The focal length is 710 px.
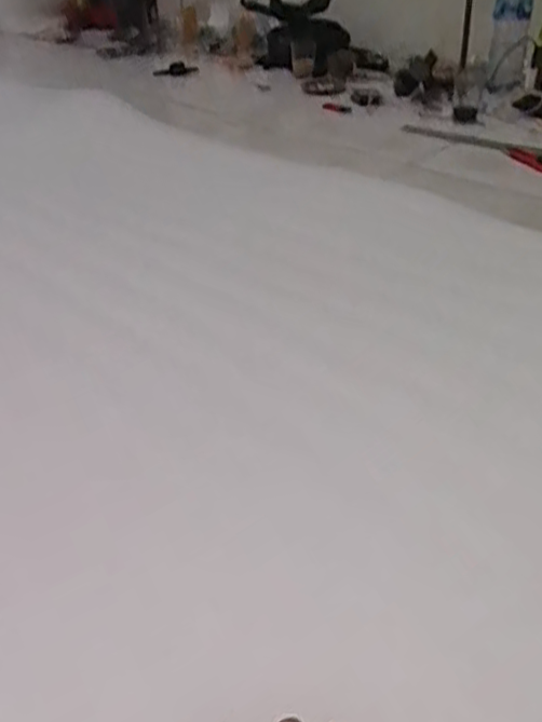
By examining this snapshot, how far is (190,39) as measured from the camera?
2533 millimetres

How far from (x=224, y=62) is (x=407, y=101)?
0.737 m

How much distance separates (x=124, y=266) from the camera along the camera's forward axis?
3.541ft

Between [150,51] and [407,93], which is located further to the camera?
[150,51]

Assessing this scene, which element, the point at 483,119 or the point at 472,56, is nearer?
the point at 483,119

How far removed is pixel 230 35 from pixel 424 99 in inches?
35.30

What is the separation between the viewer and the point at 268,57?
2.072 meters

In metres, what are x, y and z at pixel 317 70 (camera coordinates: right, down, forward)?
(0.128, -0.792, 1.911)

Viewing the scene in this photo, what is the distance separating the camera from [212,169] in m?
1.283

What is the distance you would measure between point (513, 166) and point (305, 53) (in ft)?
2.827

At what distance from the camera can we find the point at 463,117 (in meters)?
1.510

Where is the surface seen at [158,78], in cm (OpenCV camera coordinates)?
(-34.0, -85.3, 209.3)

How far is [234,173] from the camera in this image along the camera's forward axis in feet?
4.228

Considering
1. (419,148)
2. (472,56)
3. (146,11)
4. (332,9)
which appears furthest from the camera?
(146,11)

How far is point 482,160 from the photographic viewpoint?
138.6 cm

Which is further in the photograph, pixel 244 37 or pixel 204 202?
pixel 244 37

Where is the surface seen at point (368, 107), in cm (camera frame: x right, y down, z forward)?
(23.5, -61.0, 169.4)

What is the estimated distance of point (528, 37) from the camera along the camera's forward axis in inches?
63.42

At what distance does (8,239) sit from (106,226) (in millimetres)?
170

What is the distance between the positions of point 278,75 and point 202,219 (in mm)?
899

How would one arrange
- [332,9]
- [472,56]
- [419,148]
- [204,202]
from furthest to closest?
1. [332,9]
2. [472,56]
3. [419,148]
4. [204,202]

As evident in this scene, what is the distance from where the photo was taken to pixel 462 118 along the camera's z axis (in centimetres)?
151.0

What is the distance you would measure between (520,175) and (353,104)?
1.819 ft
